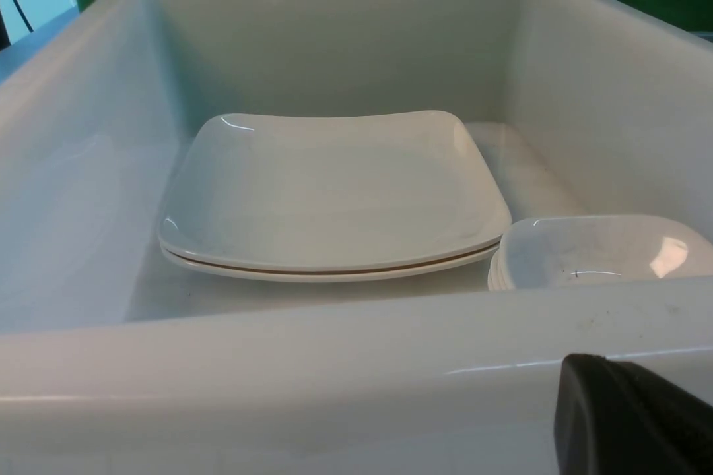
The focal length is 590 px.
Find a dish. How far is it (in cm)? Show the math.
Pixel: (340, 193)
Opposite edges: (168, 194), (498, 190)
Apparent span = √((498 - 168)² + (194 - 190)²) = 330 px
True span ≈ 24.2 cm
Distance from the camera = focal length × true span / apparent span = 590 × 24.2 / 330 = 43.3 cm
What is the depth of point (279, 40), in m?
0.550
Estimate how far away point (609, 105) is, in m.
0.433
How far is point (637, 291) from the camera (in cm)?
16.2
